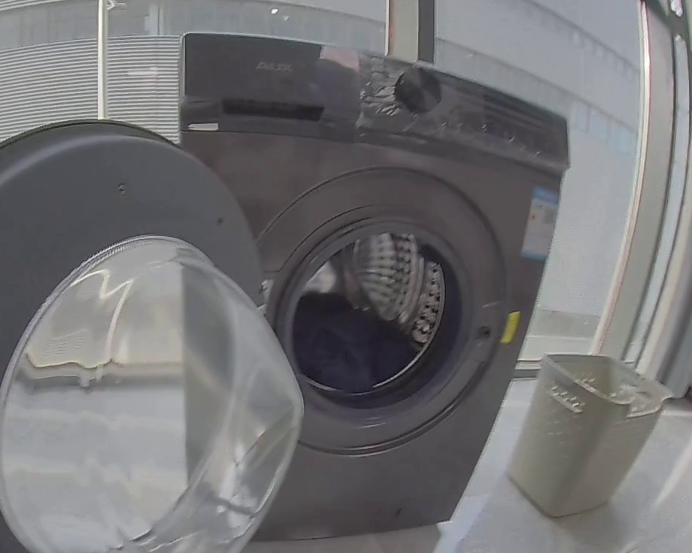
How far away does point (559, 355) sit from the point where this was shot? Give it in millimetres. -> around 1061 millimetres
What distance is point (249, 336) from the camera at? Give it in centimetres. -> around 33.6 centimetres
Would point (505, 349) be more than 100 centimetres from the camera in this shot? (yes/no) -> no
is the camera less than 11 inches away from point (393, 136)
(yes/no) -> no
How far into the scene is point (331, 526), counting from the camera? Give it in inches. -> around 26.6 inches
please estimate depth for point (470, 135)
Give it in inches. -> around 22.2 inches
